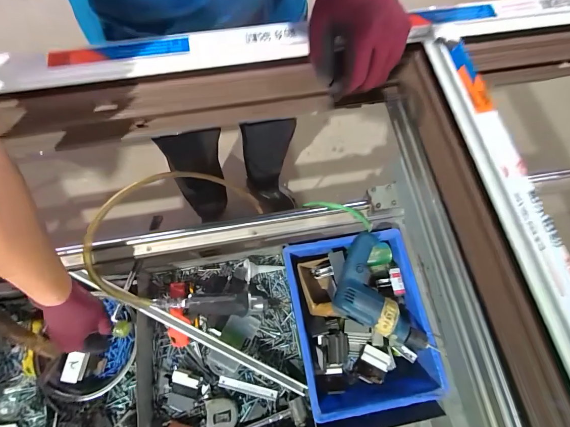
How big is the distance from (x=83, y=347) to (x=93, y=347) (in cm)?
1.7

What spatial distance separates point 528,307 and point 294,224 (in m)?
0.386

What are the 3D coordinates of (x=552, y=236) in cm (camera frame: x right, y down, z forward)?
(25.7, 2.3, 28.2)

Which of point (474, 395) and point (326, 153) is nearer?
point (474, 395)

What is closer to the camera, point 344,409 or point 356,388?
point 344,409

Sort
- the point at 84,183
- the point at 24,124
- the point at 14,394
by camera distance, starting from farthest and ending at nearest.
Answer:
the point at 84,183 > the point at 14,394 > the point at 24,124

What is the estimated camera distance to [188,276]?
714mm

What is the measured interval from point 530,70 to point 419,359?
756mm

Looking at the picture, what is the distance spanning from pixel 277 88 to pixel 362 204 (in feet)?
0.886

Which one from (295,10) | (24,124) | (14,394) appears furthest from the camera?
(14,394)

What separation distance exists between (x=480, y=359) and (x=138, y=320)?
0.629m

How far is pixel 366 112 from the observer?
148.9 cm

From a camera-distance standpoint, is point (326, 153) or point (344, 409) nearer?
point (344, 409)

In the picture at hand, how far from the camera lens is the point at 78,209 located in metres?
1.275

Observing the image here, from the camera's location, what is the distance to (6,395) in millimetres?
636

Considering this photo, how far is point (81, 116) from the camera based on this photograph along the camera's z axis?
15.61 inches

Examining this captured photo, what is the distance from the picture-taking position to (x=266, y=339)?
680mm

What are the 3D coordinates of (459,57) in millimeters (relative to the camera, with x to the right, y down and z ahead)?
(205, -183, 354)

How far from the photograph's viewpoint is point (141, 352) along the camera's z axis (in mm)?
617

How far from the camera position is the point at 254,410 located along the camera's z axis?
2.045 ft

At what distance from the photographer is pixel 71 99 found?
15.35 inches

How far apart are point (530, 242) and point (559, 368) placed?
12.1 centimetres

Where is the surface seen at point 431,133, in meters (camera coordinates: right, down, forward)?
(0.201, -0.108, 0.409)
